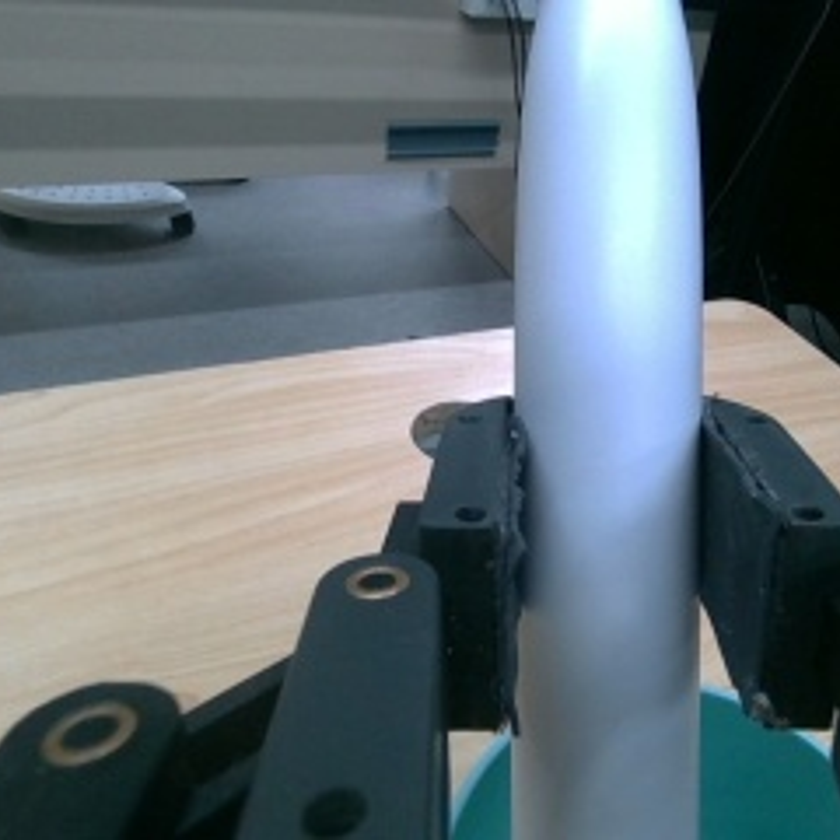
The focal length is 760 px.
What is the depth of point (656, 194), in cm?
9.2
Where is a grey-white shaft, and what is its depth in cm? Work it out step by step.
Location: (603, 754)
Edge pixels: (522, 419), (697, 420)
Span in the image = sqrt((697 - 522)^2 + (420 - 419)^2) = 175 px
Real span ≈ 2.2 cm
Distance from the camera = focal length * real span / span in the image = 760 * 2.2 / 175 = 9.6 cm
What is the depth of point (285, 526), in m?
0.310
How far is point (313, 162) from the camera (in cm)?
132.1
